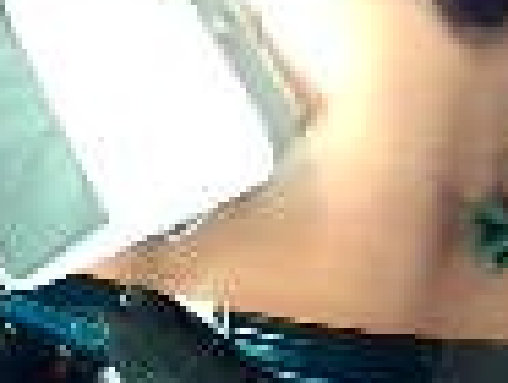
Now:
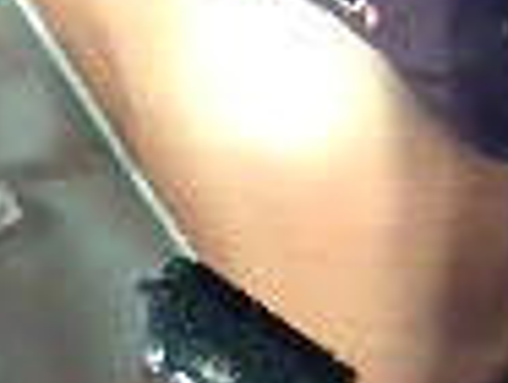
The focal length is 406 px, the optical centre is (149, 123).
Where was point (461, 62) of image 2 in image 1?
out of view
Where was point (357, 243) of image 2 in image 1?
[401, 92]
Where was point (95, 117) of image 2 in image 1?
[237, 14]
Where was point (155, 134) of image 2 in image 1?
[278, 26]
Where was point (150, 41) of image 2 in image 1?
out of view
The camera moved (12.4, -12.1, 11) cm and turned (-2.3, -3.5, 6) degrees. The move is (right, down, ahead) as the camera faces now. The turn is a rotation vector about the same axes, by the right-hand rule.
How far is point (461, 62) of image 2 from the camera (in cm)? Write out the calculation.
Same point in image 1: out of view, so can't triangulate
Estimated depth ≈ 8.7 cm
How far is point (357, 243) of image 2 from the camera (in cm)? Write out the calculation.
Same point in image 1: (401, 92)
Lens distortion: too large to triangulate
Estimated depth ≈ 18.3 cm
